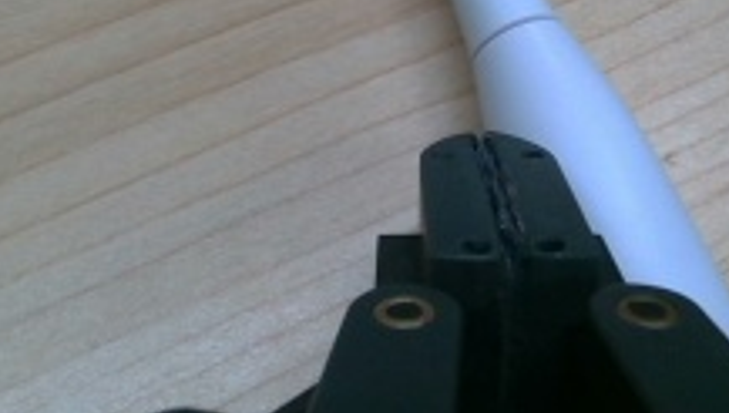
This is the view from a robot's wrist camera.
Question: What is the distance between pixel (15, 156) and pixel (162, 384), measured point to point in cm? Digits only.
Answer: 4.5

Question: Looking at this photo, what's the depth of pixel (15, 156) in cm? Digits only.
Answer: 12.1

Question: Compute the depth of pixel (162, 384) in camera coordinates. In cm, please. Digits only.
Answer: 11.0

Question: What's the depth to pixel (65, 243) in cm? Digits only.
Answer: 11.6

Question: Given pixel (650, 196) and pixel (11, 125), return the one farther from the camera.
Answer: pixel (11, 125)

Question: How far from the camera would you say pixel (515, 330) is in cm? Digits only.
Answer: 7.7

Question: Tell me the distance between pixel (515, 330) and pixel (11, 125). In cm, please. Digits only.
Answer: 9.1

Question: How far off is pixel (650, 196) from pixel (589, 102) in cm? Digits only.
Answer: 1.5

